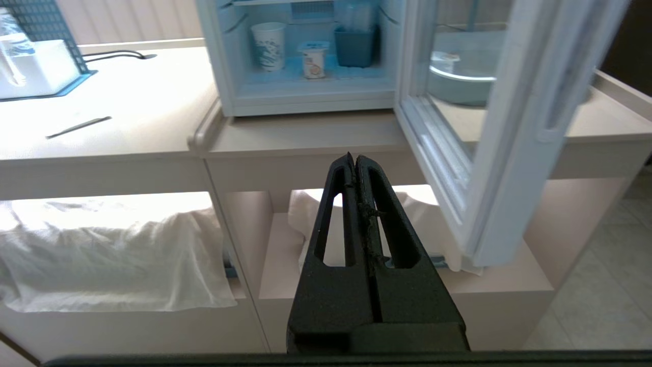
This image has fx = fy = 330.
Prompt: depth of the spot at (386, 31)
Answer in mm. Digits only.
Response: 646

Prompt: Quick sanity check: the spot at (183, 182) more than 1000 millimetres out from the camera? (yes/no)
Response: No

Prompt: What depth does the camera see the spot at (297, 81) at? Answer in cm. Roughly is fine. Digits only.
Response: 68

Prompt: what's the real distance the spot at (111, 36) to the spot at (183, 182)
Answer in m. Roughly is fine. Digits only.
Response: 0.82

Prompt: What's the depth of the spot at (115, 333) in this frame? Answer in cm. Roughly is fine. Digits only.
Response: 101

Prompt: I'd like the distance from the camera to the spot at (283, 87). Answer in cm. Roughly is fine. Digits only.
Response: 67

